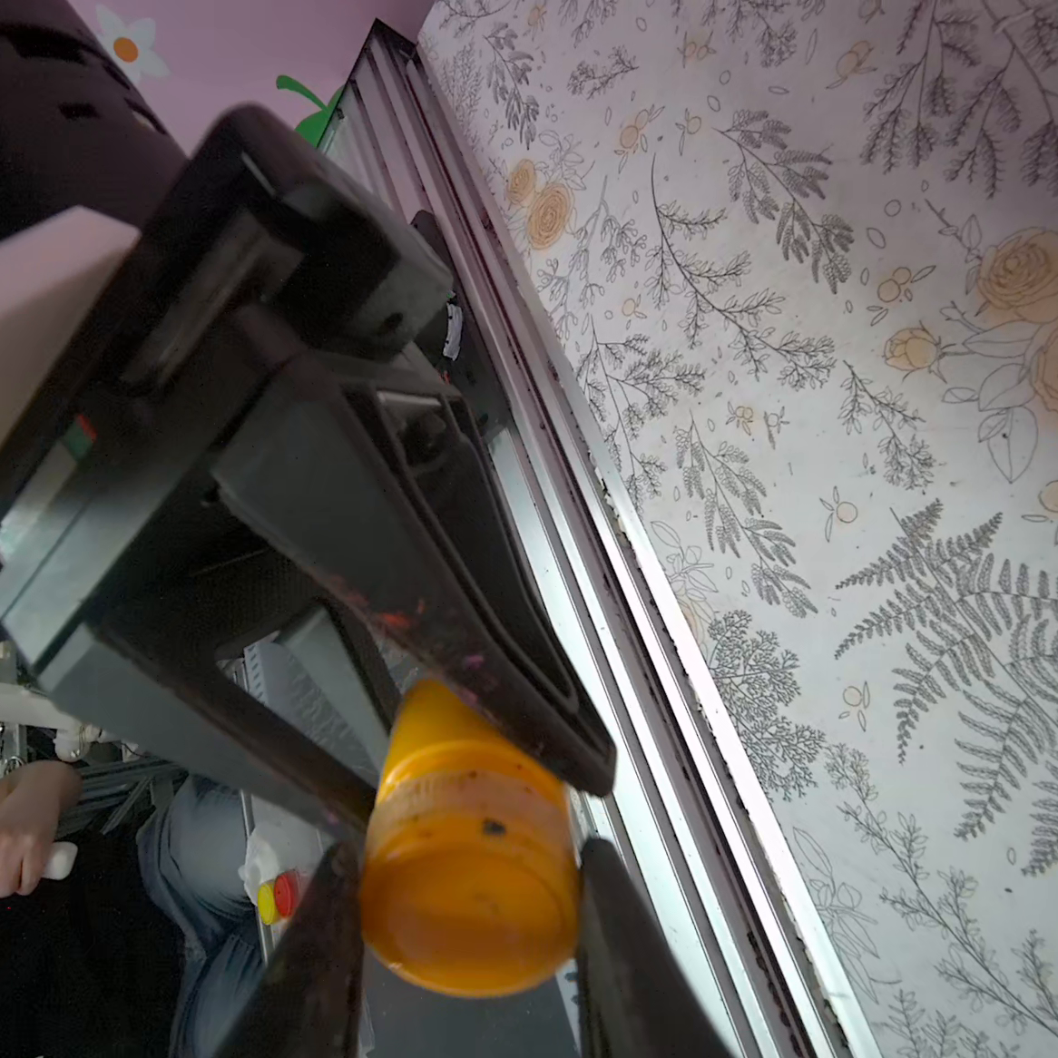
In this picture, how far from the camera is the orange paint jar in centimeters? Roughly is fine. Its depth is about 8 cm.
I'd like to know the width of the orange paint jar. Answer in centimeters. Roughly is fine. Just about 3 cm.
